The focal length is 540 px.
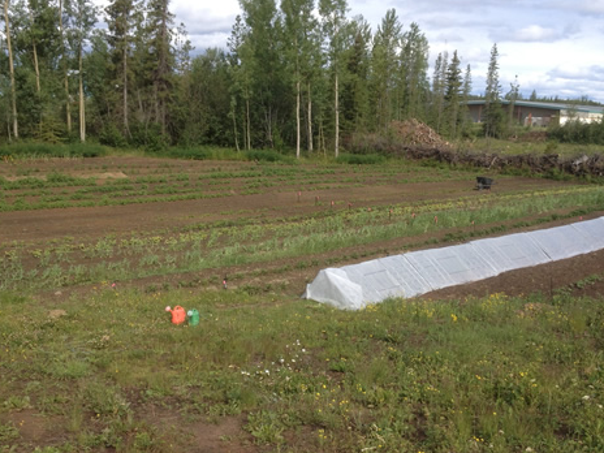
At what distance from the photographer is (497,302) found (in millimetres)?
9552

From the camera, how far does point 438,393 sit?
573cm

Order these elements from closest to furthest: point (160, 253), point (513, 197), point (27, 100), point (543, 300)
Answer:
point (543, 300) → point (160, 253) → point (513, 197) → point (27, 100)

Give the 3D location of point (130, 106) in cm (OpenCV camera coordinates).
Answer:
(-1329, -935, 4209)

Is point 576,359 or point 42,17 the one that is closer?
point 576,359

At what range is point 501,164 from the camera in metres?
38.1

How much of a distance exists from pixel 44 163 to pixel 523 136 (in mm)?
53286

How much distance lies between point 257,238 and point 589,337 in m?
10.4

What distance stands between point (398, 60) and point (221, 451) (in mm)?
51015

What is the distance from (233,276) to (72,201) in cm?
1345

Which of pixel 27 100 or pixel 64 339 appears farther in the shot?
pixel 27 100

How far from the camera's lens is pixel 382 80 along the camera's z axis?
4916 centimetres

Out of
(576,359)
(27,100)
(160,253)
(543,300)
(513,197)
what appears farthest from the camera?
(27,100)

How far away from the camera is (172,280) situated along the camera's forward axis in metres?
11.4

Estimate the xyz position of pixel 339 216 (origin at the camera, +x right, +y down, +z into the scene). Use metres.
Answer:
(1.39, -0.36, 20.12)

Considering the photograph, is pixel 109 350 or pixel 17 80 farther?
pixel 17 80

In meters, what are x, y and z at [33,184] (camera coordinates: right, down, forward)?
(-12.20, -1.92, 24.60)

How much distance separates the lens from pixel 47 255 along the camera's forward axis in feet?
44.8

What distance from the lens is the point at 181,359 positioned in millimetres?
6761

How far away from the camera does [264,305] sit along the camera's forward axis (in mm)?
9967

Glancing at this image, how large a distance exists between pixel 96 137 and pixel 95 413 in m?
38.3

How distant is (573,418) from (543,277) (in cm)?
793

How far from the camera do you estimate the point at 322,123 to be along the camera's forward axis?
46.1 m
